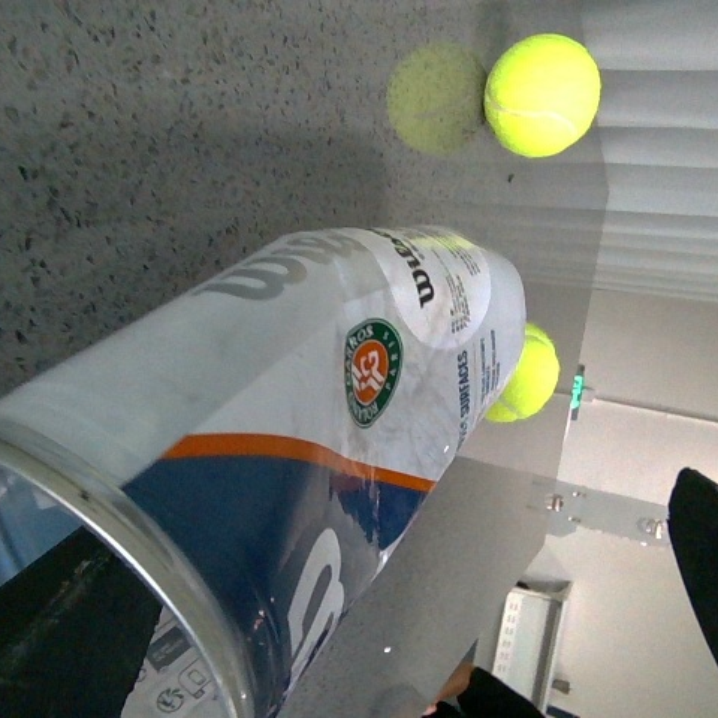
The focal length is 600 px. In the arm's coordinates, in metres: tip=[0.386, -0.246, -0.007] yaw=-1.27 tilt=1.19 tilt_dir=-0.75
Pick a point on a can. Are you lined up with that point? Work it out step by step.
Can: pixel (253, 440)
Spot straight below the gripper: (311, 479)
Gap right in the image ≈ -0.014 m
Gap up in the image ≈ 0.009 m
Image right, in the arm's axes = (cos(yaw), sin(yaw)) = (cos(-1.27), sin(-1.27)) = (0.296, -0.955)
Image up, in the arm's axes = (-sin(yaw), cos(yaw)) = (0.955, 0.296)
Move = gap right * image right + gap up * image up = -0.014 * (0.296, -0.955) + 0.009 * (0.955, 0.296) = (0.004, 0.016) m
Goal = tip + move = (0.386, -0.246) + (0.004, 0.016) = (0.390, -0.230) m
Distance to move = sqrt(0.004^2 + 0.016^2) = 0.016 m
Lined up (within 0.02 m)? 0.016 < 0.02, so yes
